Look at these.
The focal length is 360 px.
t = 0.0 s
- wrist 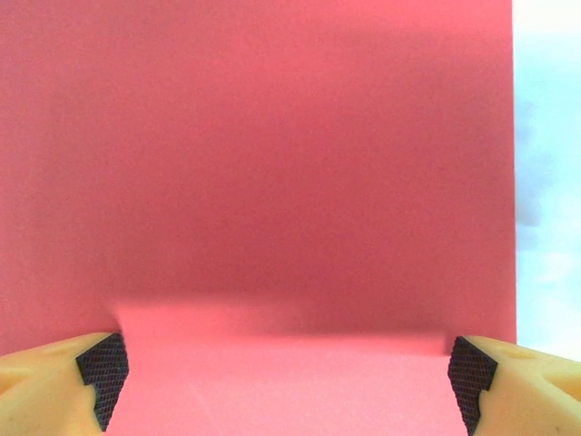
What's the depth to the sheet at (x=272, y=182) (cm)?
8.5
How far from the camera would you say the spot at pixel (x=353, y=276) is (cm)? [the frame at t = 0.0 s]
9.0
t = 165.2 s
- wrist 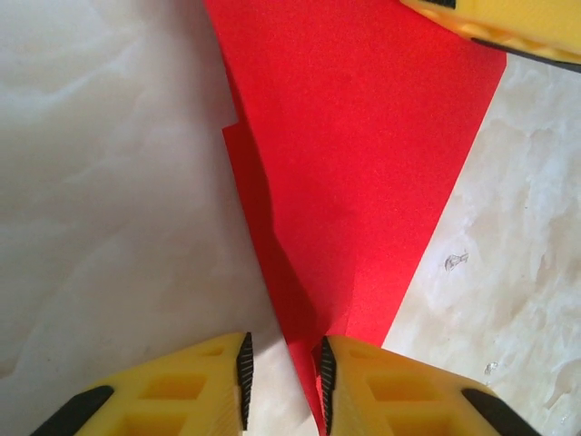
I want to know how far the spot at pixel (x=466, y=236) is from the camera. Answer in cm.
13.8
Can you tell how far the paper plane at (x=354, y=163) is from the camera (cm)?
10.3
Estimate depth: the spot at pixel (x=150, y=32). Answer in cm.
7.0
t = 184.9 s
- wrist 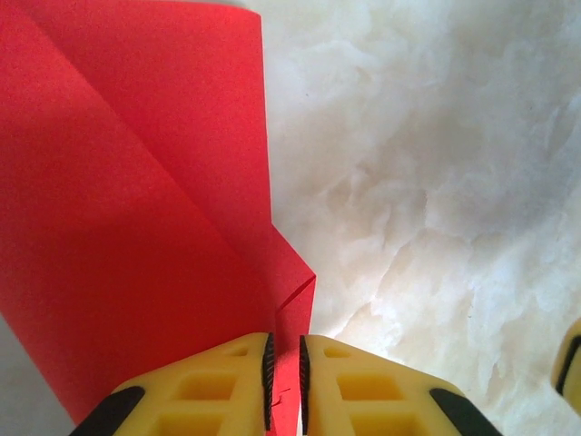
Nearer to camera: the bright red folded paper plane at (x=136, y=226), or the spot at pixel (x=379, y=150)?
bright red folded paper plane at (x=136, y=226)
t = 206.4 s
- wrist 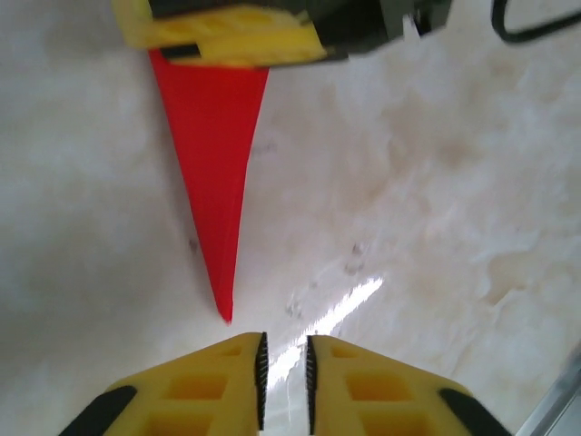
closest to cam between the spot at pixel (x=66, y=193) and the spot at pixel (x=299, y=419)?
spot at pixel (x=66, y=193)
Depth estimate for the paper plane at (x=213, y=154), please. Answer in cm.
16.4
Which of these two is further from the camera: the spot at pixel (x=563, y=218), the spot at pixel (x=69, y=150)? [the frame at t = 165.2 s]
spot at pixel (x=563, y=218)
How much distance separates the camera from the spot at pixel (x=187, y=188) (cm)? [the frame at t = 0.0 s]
8.5
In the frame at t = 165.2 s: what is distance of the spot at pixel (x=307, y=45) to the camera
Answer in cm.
8.8
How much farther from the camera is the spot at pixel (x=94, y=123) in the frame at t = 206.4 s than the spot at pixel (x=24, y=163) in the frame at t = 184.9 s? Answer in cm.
8.7
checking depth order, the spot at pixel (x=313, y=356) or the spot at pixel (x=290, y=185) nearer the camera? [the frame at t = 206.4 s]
spot at pixel (x=313, y=356)
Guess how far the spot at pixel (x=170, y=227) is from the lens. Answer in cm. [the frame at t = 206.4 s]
15.7
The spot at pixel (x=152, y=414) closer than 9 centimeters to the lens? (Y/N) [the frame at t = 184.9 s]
Y.
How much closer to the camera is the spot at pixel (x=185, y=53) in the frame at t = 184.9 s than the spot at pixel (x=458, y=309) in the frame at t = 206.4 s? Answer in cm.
12.7
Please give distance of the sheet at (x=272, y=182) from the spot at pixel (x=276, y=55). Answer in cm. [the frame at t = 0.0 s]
2.8
